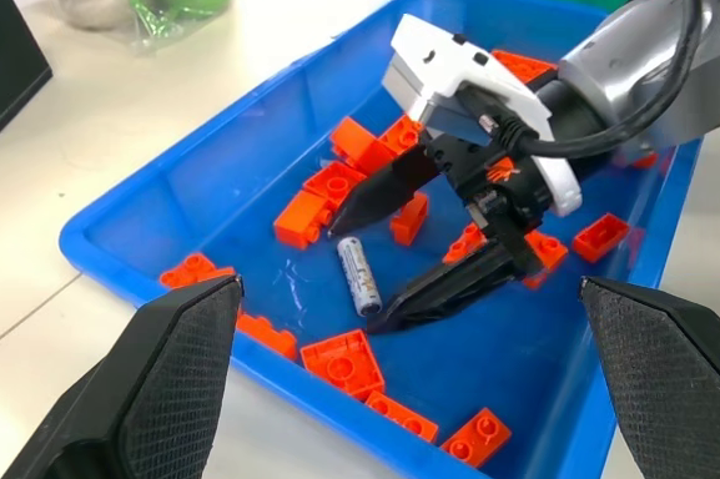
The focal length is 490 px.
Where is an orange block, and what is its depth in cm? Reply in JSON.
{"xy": [479, 439], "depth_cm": 19.7}
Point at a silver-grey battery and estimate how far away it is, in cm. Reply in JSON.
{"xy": [364, 293], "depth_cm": 24.2}
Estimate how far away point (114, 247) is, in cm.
23.7
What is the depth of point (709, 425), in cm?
6.4
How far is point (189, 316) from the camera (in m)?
0.076
